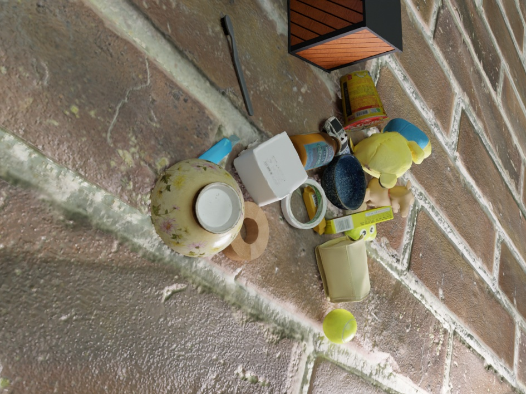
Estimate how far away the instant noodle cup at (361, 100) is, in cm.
110.2
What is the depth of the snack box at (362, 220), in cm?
103.3
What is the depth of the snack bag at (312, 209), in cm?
98.4
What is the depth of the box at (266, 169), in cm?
86.4
